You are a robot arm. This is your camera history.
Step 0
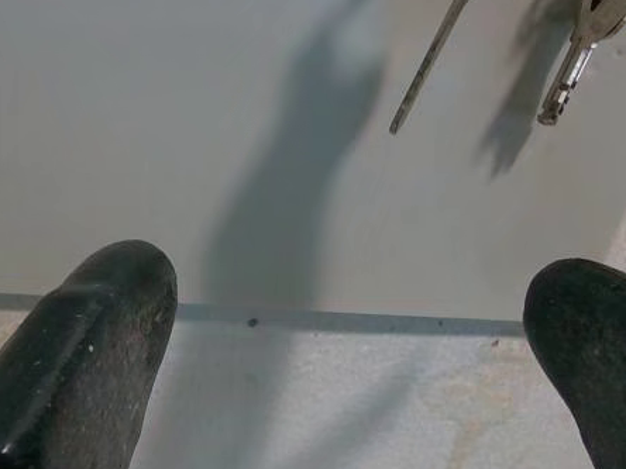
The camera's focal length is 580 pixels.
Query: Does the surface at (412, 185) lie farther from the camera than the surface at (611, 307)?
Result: yep
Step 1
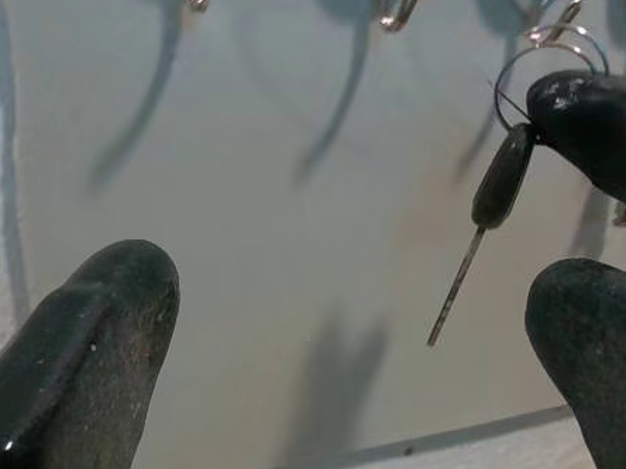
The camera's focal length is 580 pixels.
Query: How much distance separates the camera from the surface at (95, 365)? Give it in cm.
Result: 7 centimeters
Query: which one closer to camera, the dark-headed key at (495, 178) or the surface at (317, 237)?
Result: the dark-headed key at (495, 178)
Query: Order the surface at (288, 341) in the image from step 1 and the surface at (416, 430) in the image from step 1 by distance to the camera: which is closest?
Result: the surface at (288, 341) in the image from step 1
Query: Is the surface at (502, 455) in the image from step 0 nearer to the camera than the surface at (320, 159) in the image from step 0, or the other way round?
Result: the surface at (320, 159) in the image from step 0
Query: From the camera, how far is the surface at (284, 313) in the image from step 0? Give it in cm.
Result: 23 centimeters
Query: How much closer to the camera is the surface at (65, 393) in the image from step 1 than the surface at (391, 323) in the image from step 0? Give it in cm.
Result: 19 centimeters
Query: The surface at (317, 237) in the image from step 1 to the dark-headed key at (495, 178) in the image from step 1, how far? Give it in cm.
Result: 6 centimeters
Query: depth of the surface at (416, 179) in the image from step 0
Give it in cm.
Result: 22 centimeters
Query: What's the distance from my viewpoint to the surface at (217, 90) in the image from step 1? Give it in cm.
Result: 17 centimeters
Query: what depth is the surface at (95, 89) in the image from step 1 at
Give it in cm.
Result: 16 centimeters
